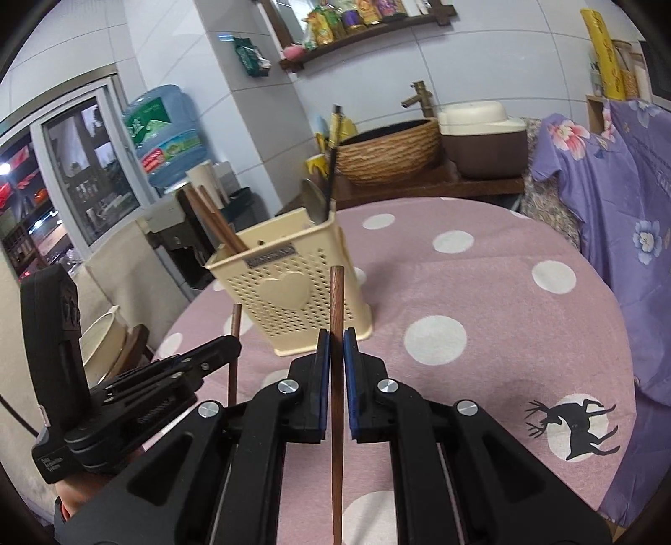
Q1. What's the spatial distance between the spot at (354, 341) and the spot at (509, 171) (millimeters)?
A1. 616 millimeters.

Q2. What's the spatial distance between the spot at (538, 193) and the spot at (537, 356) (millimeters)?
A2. 509 millimeters.

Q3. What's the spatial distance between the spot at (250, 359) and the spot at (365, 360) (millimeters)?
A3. 284 millimeters.

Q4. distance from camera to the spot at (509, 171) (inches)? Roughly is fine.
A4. 19 inches.

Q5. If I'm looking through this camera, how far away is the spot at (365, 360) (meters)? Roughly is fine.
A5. 0.10 meters.

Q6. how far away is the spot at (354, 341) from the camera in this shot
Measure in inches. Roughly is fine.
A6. 4 inches.

